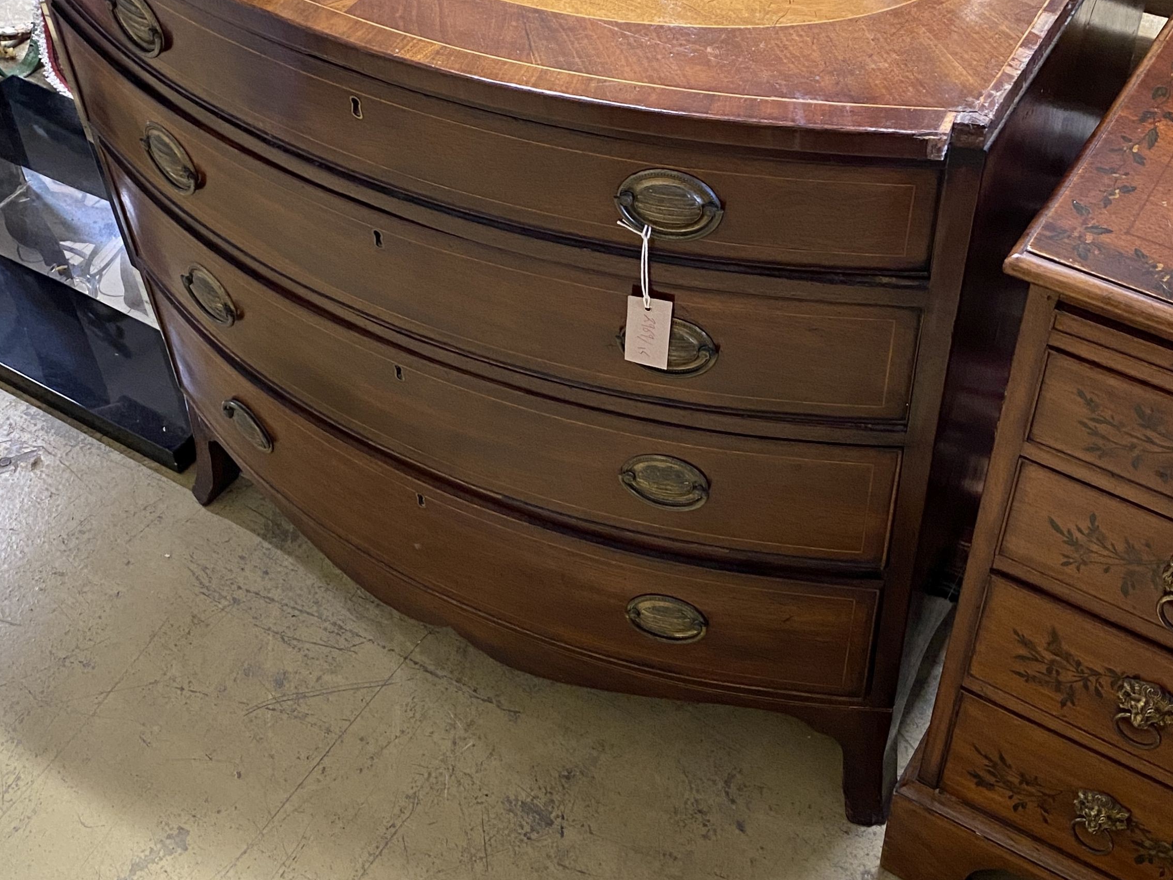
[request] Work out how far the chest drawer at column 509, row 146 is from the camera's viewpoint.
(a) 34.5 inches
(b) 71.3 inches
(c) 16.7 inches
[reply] b
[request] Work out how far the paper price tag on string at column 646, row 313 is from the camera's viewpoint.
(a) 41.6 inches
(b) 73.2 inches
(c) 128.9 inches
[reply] b
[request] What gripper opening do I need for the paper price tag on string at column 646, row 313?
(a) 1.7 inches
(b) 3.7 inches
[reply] a
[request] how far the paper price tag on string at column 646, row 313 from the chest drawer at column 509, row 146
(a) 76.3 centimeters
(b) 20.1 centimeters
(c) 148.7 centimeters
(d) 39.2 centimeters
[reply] b
